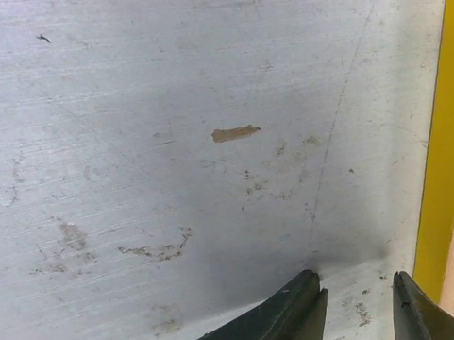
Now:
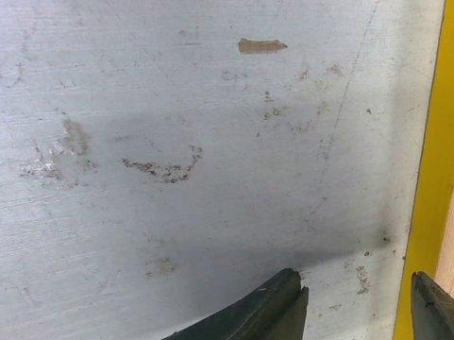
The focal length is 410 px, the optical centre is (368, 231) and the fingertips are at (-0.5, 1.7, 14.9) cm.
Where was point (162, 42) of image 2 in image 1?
[139, 146]
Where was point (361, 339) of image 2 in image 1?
out of view
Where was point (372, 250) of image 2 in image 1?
[369, 288]
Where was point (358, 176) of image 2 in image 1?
[346, 228]
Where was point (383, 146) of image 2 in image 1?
[370, 199]
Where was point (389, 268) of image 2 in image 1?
[388, 301]
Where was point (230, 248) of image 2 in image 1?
[231, 304]
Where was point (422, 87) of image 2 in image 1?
[404, 140]
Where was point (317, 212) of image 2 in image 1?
[310, 264]
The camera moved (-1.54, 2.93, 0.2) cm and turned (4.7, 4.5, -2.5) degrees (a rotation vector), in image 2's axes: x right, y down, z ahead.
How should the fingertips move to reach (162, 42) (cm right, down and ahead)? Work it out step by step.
Match in image 1: (139, 146)
Lens distortion: small
With the camera's turn undone = (139, 146) rotated by (-4.7, -4.5, 2.5) degrees = (102, 166)
Shift in y = 166 - 42 = 124 px
Pixels from centre = 166 - 231 = -65 px
Depth = (focal length · move down - pixels from centre · move ahead) / shift = (410 · 2.93 - (-65) · 0.2) / 124 = (1201.3 - (-13)) / 124 = 1214.3 / 124 = 9.8 cm
Right of the camera = (x - centre x) · depth / focal length = (162 - 368) · 9.8 / 410 = -4.9 cm
Down from the camera = (y - centre y) · depth / focal length = (42 - 231) · 9.8 / 410 = -4.5 cm
Offset = (right, down, depth) - fingertips = (-4.9, -4.5, 9.8) - (-0.5, 1.7, 14.9) = (-4.4, -6.2, -5.1) cm
Between the fingers? no
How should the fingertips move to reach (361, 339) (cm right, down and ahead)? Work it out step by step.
Match in image 1: out of view, so can't triangulate
Depth ≈ 18.9 cm
Right of the camera = (x - centre x) · depth / focal length = (361 - 368) · 18.9 / 410 = -0.3 cm
Down from the camera = (y - centre y) · depth / focal length = (339 - 231) · 18.9 / 410 = 5.0 cm
Offset = (right, down, depth) - fingertips = (-0.3, 5.0, 18.9) - (-0.5, 1.7, 14.9) = (0.2, 3.3, 4.0) cm
Between the fingers? no
